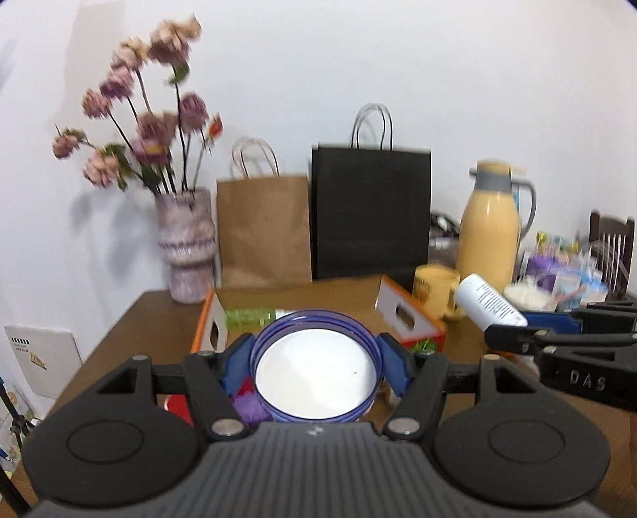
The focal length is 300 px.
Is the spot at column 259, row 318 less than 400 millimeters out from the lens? No
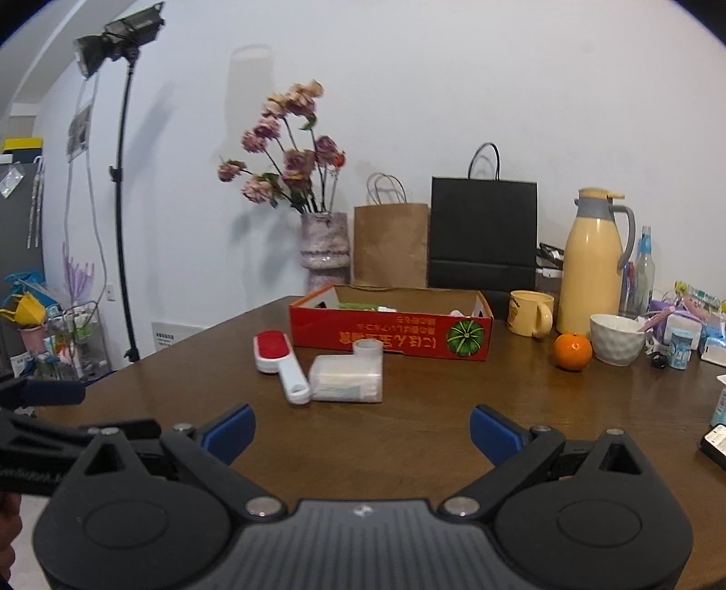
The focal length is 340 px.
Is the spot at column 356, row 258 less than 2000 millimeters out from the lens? Yes
